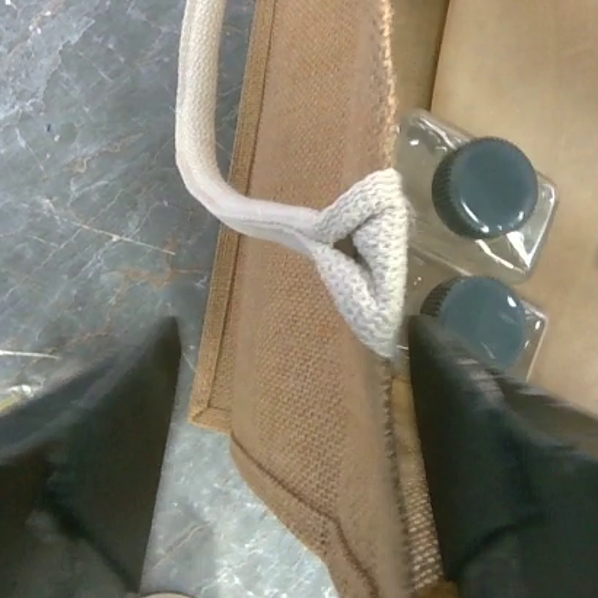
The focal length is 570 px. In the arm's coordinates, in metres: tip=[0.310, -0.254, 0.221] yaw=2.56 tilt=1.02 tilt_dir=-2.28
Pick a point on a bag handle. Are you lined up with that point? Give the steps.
Bag handle: pixel (371, 213)
Spot straight below the gripper: (227, 325)
Offset right in the image ≈ 0.008 m
Offset up in the image ≈ 0.022 m
Image right, in the arm's axes = (cos(yaw), sin(yaw)) = (cos(2.56), sin(2.56)) = (-0.836, 0.549)
Image up, in the arm's axes = (-sin(yaw), cos(yaw)) = (-0.549, -0.836)
Move = offset right × image right + offset up × image up = 0.008 × (-0.836, 0.549) + 0.022 × (-0.549, -0.836) = (-0.019, -0.014) m
New position = tip + move = (0.310, -0.254) + (-0.019, -0.014) = (0.291, -0.268) m
Length of the move = √((-0.019)² + (-0.014)²) = 0.024 m
Lined up (within 0.02 m)? 0.024 ≥ 0.02, so no
